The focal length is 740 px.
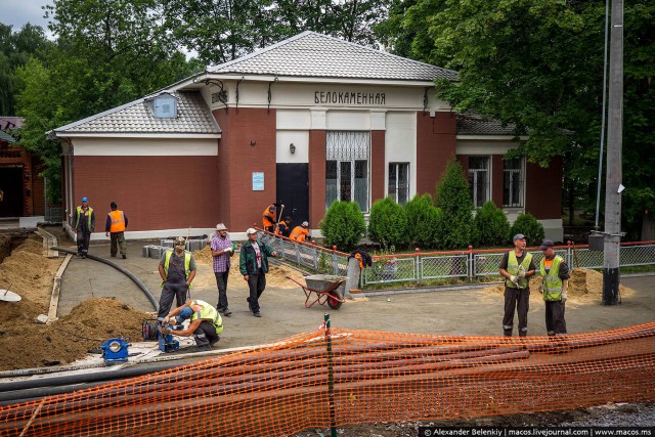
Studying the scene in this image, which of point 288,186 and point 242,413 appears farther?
point 288,186

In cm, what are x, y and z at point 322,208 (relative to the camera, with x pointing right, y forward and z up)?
(-17, 2725, 38)

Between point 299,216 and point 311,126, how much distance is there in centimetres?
332

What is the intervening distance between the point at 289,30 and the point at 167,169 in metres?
21.5

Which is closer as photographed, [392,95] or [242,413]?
[242,413]

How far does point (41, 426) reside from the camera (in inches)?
337

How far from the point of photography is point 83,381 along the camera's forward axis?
9555mm

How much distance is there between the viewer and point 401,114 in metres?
28.1

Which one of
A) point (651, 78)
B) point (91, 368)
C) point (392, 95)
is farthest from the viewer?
point (392, 95)

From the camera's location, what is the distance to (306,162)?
27016 millimetres

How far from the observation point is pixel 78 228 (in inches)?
927

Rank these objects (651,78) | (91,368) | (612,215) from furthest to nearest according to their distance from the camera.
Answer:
(651,78) > (612,215) > (91,368)

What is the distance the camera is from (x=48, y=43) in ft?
213

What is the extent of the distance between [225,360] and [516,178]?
23375 mm

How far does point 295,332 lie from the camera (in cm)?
1448

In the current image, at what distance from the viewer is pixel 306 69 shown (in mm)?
26453

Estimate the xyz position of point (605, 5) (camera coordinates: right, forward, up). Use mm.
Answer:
(8543, 22703, 6545)

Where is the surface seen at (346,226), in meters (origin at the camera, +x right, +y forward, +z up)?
(0.62, 24.05, -0.27)

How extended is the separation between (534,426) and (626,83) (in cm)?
1689

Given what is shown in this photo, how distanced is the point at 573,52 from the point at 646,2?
105 inches

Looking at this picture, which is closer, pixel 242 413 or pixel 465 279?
pixel 242 413

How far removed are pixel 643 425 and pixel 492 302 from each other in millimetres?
7709

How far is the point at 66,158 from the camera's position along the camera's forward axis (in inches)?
1204
